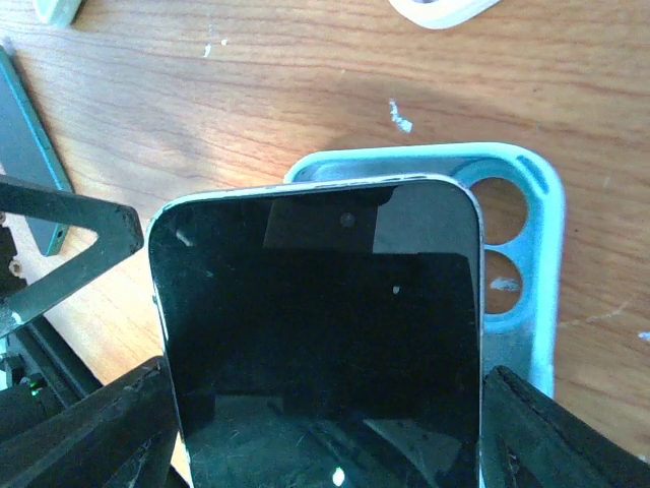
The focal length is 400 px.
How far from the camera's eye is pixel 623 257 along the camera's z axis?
3.26 inches

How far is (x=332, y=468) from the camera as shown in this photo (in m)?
0.092

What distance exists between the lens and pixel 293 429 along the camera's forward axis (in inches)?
3.57

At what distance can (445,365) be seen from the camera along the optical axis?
3.32 inches

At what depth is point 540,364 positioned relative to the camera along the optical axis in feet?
0.302

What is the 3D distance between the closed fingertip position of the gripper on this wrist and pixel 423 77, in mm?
80

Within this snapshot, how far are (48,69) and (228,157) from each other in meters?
0.181

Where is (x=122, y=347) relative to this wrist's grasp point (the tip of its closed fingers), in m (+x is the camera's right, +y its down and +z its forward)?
(-0.123, 0.031, 0.142)

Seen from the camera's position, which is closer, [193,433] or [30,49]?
[193,433]

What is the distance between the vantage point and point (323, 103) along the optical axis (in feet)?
0.405

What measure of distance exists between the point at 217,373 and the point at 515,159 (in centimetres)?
8.1

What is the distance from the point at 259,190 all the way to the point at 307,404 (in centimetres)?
4.8

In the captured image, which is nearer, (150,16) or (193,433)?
(193,433)

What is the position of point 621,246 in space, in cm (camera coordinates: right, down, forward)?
(6.2, 0.1, 8.3)

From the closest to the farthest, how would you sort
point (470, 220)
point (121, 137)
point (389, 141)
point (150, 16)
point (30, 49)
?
point (470, 220) → point (389, 141) → point (150, 16) → point (121, 137) → point (30, 49)

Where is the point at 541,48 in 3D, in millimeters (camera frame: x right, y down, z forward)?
(48, -42, 86)

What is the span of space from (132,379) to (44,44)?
0.263m

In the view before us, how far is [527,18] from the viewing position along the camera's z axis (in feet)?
0.286

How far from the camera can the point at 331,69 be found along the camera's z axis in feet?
0.394

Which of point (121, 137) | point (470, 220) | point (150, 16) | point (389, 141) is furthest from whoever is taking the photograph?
point (121, 137)

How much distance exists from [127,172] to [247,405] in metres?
0.160

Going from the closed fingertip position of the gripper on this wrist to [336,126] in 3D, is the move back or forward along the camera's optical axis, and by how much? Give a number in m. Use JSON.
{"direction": "forward", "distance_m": 0.026}

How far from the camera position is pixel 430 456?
0.294 feet

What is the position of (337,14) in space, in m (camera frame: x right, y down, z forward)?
(0.004, -0.067, 0.116)

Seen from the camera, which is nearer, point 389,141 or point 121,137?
point 389,141

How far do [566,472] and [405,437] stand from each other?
0.112 feet

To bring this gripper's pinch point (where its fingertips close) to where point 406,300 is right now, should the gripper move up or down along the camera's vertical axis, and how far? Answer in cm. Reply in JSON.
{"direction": "up", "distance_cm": 2.1}
